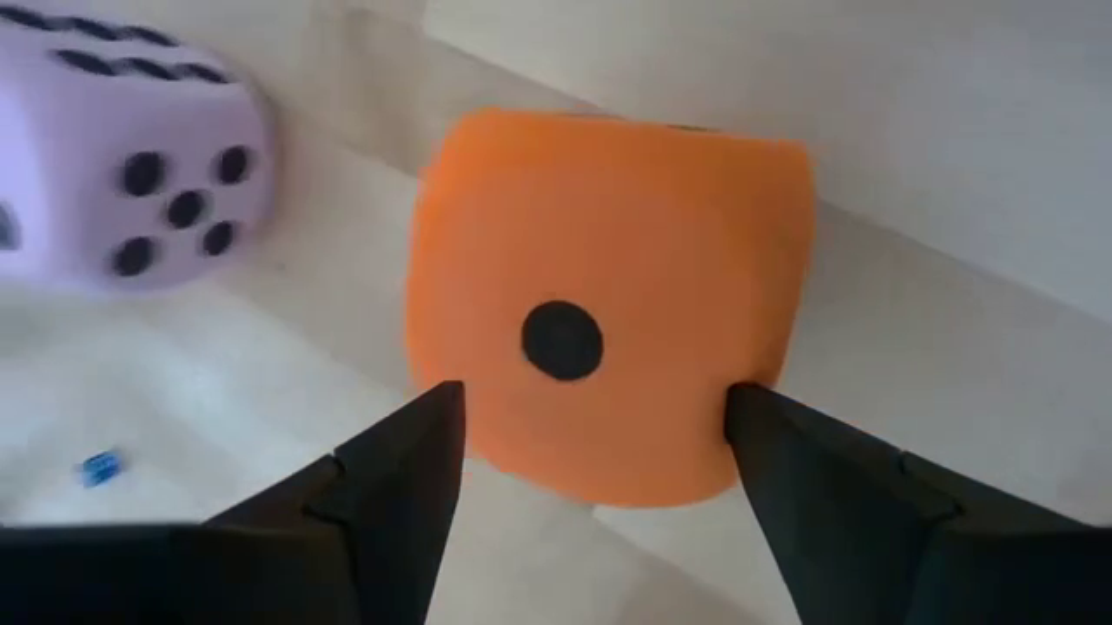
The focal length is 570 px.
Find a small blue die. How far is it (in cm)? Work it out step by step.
Position in the image: (99, 467)
Edges: (80, 475), (123, 461)
Size in pixels = √((123 − 80)² + (475 − 461)²) = 45 px
Actual size ≈ 2.8 cm
Depth = focal length × actual size ÷ size in pixels = 570 × 2.8 ÷ 45 = 35.5 cm
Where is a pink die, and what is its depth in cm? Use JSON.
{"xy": [120, 165], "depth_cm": 17.1}
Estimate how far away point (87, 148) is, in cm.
16.3
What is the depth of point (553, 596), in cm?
23.8
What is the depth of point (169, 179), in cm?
18.7
